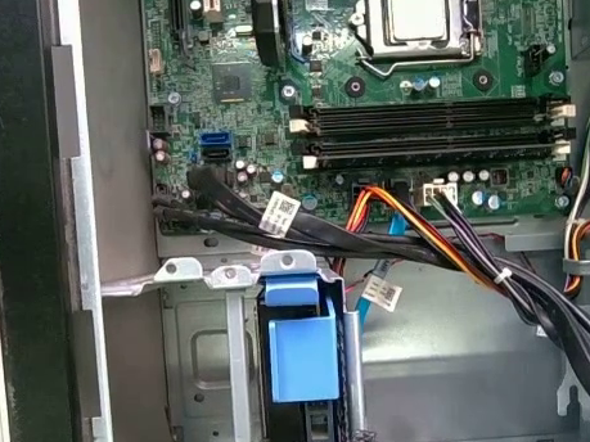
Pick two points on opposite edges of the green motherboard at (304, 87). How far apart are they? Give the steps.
True size: about 24.3 cm
Endpoints: (148, 87), (566, 87)
Size in pixels = 566 - 148 = 418 px
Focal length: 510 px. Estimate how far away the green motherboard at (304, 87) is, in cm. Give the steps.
Depth = focal length * true size / size in pixels = 510 * 24.3 / 418 = 29.6 cm
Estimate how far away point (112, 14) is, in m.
0.24
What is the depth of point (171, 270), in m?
0.16
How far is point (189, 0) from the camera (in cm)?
28.8
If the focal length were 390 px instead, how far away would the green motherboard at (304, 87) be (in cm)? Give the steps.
Depth = focal length * true size / size in pixels = 390 * 24.3 / 418 = 22.7 cm
